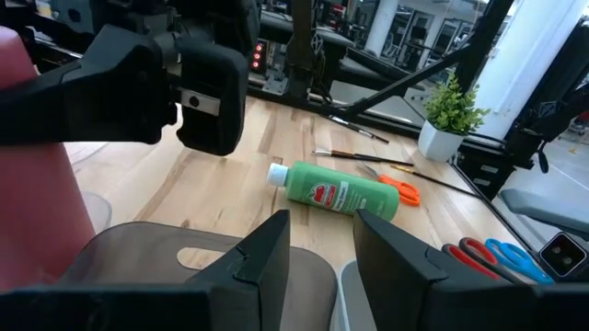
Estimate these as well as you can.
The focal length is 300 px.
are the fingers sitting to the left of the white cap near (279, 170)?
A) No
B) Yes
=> A) No
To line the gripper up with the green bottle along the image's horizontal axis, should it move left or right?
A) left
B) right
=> B) right
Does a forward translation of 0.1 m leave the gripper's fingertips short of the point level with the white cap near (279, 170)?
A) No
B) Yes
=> B) Yes
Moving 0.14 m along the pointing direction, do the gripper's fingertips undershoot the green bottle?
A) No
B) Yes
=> B) Yes
